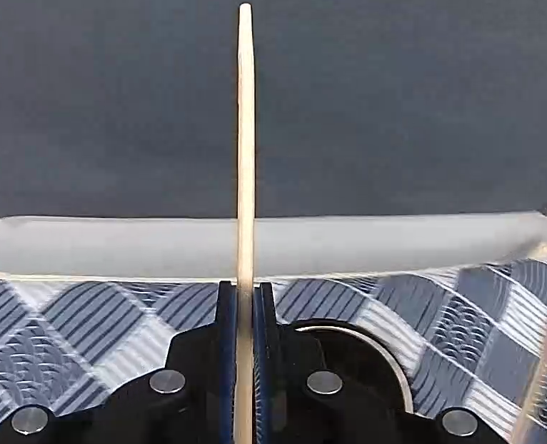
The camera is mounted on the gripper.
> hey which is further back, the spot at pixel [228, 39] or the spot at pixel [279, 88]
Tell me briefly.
The spot at pixel [279, 88] is further away.
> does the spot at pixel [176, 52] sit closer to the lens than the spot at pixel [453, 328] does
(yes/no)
yes
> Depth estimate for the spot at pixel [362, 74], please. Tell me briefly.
That's 29 centimetres.
